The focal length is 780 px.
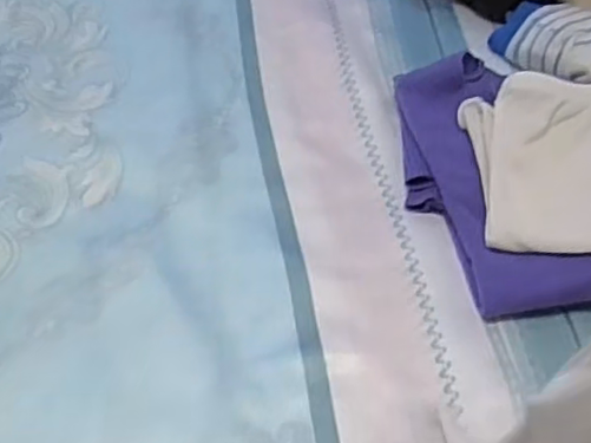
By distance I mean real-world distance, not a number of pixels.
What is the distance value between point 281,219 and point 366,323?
96mm

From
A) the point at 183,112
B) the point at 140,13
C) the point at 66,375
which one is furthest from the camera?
the point at 140,13

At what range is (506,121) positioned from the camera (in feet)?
1.740

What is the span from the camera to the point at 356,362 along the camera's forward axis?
1.465 ft

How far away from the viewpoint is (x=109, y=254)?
1.628ft

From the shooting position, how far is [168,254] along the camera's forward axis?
1.635 feet

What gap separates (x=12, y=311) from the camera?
0.465 metres

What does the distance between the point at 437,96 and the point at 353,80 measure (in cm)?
7.9

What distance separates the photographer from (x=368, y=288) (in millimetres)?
484

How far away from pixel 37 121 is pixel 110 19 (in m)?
0.127

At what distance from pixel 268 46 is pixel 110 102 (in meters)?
0.136

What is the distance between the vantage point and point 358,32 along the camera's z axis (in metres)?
0.640

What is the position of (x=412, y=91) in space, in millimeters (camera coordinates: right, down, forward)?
(84, -93, 557)

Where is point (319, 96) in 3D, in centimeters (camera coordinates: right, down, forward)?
(1.8, -9.6, 59.3)

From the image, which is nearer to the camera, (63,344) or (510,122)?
(63,344)

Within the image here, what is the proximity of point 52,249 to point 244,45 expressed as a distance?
9.32 inches

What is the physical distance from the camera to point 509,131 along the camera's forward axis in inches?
20.71

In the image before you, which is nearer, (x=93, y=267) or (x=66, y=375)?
(x=66, y=375)

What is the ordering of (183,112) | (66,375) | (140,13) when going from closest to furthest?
(66,375) < (183,112) < (140,13)

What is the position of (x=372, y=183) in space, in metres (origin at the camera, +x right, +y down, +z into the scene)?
(0.054, -0.026, 0.542)

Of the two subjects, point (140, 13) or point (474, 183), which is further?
point (140, 13)

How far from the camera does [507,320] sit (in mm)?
473

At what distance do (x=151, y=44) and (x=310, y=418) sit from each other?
341mm
